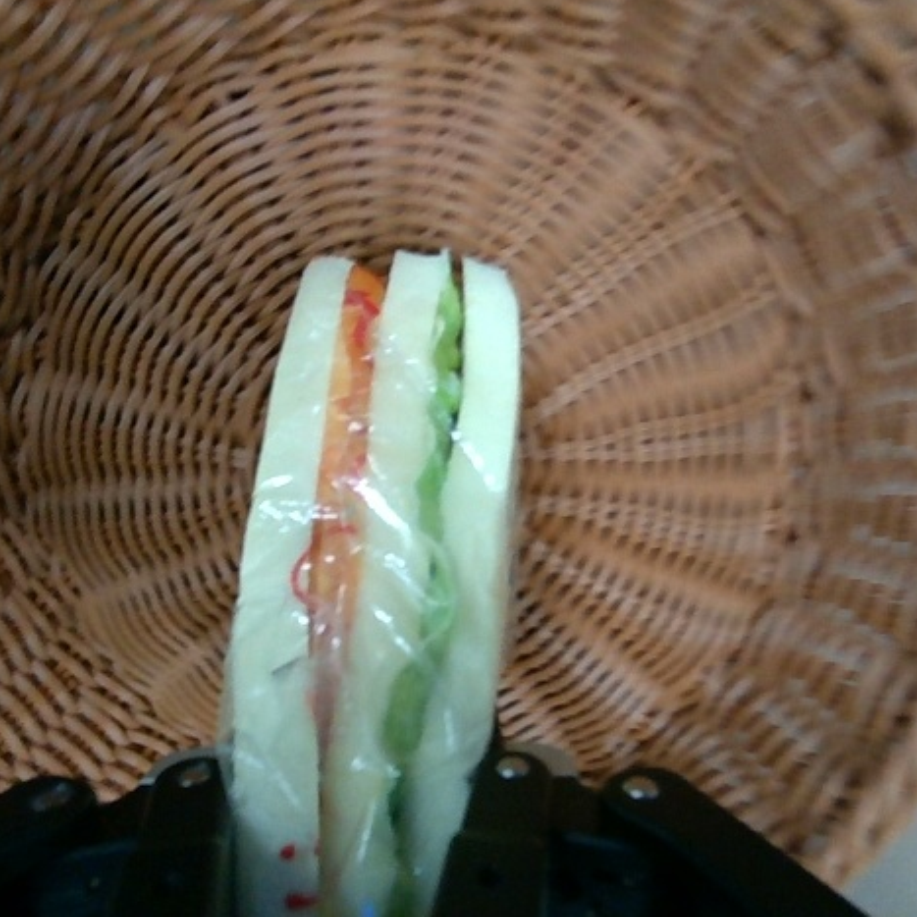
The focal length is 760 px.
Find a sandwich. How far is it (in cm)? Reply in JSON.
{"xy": [364, 652], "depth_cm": 11.6}
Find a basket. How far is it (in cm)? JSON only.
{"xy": [739, 185], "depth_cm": 18.6}
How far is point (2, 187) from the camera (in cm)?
18.9
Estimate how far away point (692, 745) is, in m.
0.21
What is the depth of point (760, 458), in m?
0.20
